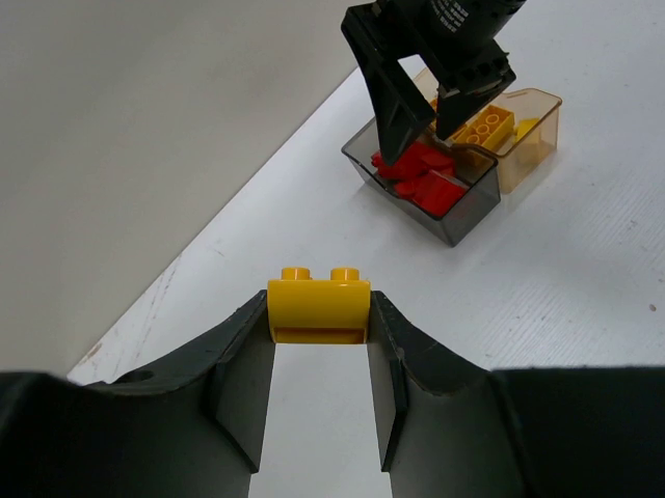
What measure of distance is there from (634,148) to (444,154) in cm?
17.5

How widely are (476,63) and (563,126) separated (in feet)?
0.620

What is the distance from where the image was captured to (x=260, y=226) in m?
0.557

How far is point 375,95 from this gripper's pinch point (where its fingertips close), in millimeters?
227

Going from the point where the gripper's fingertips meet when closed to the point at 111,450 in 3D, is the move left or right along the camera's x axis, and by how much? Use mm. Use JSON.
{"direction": "left", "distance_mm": 21}

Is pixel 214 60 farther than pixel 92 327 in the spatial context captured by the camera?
No

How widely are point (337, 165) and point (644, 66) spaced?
34.9 centimetres

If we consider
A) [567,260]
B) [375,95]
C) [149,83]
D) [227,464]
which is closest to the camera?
[227,464]

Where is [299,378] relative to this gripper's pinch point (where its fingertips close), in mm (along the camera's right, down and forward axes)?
(-32, 113, 276)

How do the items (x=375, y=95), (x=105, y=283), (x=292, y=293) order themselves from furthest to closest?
(x=105, y=283), (x=375, y=95), (x=292, y=293)

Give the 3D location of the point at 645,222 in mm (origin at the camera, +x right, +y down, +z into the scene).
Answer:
(268, -28, 347)

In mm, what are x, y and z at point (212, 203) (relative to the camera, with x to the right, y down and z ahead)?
(-181, -75, 598)

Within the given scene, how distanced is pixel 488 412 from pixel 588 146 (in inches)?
17.75

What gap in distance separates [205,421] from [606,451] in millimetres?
60

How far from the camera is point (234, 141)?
1.867 feet

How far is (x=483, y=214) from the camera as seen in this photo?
0.409m

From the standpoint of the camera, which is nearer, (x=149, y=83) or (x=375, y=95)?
(x=375, y=95)

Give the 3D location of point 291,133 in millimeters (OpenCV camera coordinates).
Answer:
(-67, -185, 617)

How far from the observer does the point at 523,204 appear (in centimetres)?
40.4

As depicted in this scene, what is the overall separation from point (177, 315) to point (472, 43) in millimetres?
471

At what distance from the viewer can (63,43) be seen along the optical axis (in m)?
0.403

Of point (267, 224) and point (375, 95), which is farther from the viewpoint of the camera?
point (267, 224)

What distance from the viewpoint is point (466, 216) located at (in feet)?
1.269

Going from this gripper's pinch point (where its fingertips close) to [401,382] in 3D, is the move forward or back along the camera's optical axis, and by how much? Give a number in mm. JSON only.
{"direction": "back", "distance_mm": 76}

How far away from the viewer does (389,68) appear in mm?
290

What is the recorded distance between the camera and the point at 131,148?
49.3cm

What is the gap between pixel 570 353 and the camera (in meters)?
0.327
